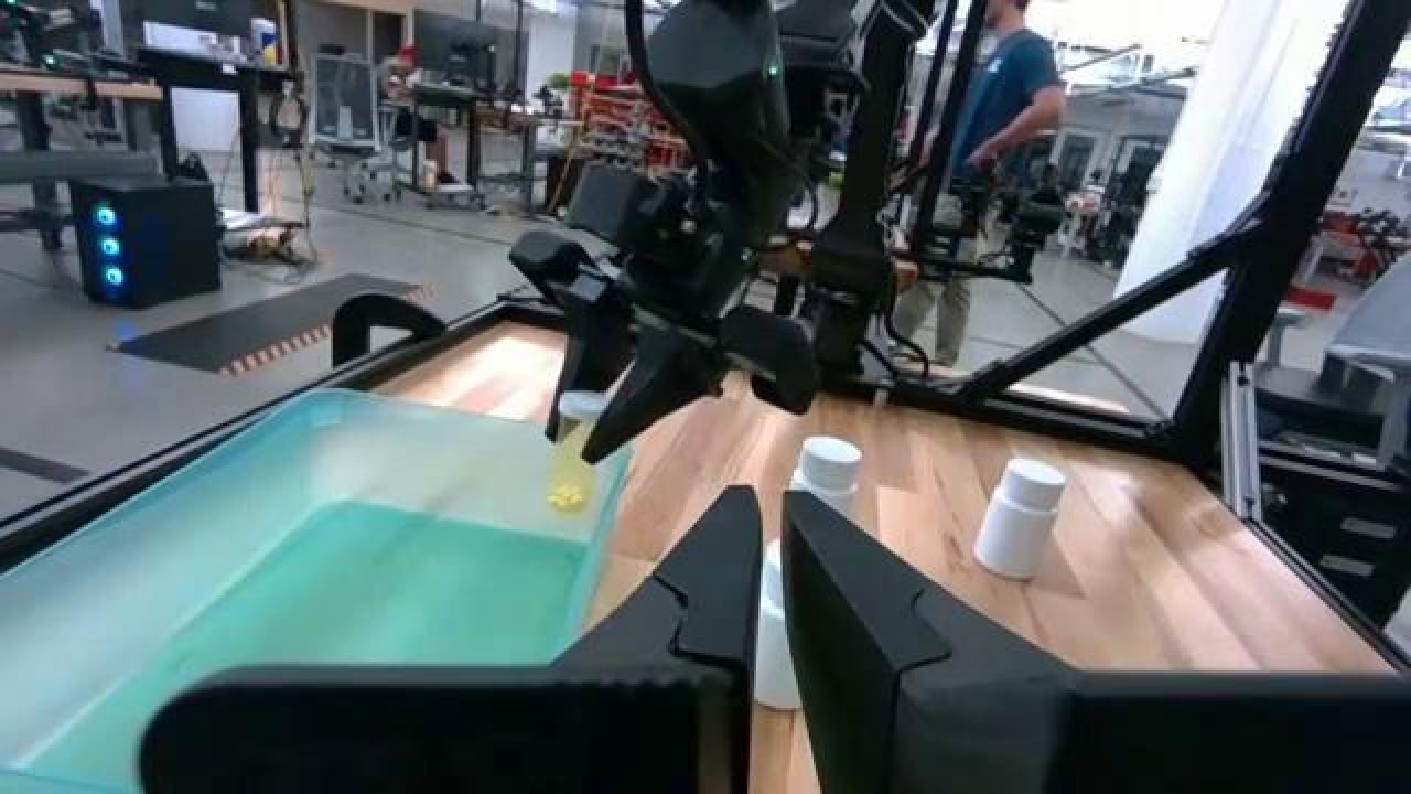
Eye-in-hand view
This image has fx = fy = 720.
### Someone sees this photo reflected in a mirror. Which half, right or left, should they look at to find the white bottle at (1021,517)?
left

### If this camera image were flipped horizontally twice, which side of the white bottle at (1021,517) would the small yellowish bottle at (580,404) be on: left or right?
left

